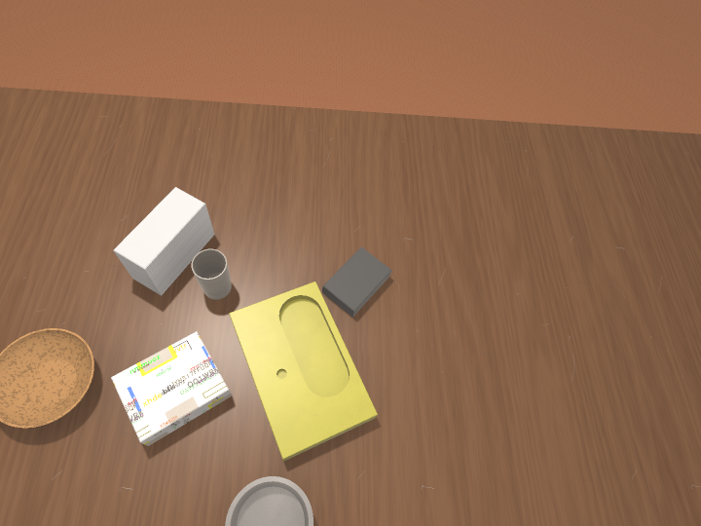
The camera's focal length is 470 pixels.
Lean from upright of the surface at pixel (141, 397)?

90°

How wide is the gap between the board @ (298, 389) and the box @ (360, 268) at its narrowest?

5 millimetres

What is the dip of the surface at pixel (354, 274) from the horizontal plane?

0°

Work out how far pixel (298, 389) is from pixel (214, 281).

118 millimetres

